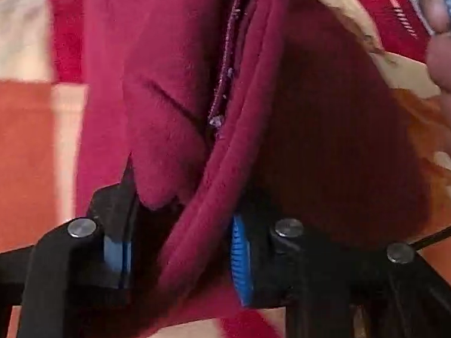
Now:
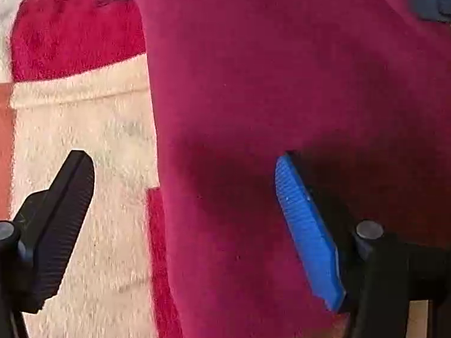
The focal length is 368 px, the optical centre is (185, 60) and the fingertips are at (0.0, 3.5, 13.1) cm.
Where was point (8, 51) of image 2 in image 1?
[50, 49]
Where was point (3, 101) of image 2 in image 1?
[43, 102]
